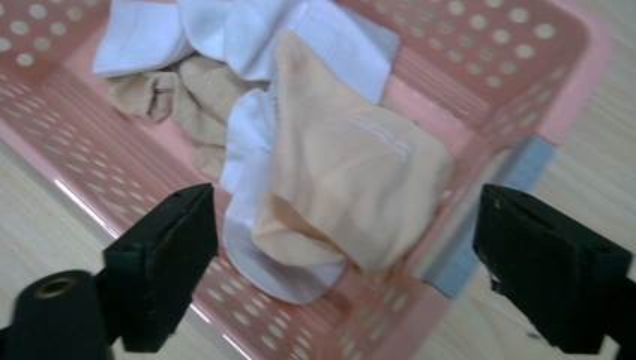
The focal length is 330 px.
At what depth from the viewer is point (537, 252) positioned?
0.071 m

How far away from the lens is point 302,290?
191 mm

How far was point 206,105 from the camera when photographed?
8.15 inches

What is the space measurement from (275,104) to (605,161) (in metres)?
0.225

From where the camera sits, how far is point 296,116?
184mm

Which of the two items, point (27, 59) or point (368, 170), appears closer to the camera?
point (368, 170)

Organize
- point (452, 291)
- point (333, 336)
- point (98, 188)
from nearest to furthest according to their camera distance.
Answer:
point (452, 291)
point (98, 188)
point (333, 336)

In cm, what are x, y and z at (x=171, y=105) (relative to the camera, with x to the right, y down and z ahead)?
(-9.9, -5.0, 22.1)

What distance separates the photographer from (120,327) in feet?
0.202

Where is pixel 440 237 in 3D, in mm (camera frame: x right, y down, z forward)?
(57, 27, 150)

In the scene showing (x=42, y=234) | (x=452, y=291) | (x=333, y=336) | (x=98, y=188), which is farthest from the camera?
(x=42, y=234)

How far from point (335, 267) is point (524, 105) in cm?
13.9

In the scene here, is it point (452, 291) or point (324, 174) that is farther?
point (324, 174)

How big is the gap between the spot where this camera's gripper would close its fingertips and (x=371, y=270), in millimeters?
73

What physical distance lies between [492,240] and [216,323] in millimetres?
101

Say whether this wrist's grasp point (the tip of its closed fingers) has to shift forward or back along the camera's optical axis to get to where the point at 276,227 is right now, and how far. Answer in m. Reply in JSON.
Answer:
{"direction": "forward", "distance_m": 0.064}

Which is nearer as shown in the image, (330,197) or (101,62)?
(330,197)

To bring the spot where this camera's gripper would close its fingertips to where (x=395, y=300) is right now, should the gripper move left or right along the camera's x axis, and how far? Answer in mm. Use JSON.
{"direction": "right", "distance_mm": 25}

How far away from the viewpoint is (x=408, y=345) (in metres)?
0.121

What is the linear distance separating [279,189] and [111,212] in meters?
0.078

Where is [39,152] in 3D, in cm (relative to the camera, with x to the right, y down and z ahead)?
(-12.0, -1.2, 14.0)

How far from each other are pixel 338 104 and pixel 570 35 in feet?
0.386

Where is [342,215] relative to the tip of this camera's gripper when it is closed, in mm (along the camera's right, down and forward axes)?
(4, 12, 59)

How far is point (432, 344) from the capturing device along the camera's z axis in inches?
7.79

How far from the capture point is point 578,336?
63mm

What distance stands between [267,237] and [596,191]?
0.716 ft

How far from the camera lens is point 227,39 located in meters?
0.198
